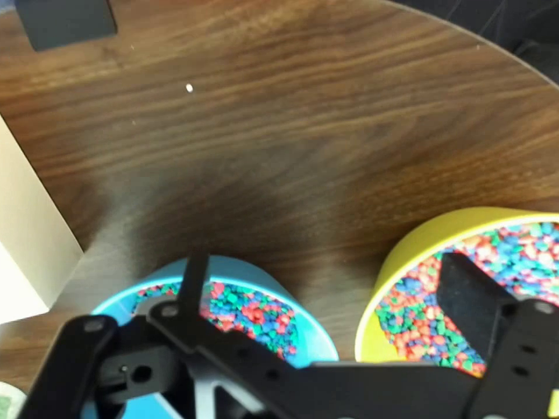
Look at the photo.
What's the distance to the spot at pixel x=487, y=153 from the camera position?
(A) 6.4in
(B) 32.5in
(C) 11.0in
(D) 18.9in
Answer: C
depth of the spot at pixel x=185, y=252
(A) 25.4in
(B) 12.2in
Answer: B
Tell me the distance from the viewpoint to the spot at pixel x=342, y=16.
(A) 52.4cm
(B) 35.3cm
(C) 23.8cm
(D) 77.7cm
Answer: C
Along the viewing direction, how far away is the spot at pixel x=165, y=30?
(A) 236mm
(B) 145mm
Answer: A
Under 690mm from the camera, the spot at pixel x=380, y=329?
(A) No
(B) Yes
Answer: B
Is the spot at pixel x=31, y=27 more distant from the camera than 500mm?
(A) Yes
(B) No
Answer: B
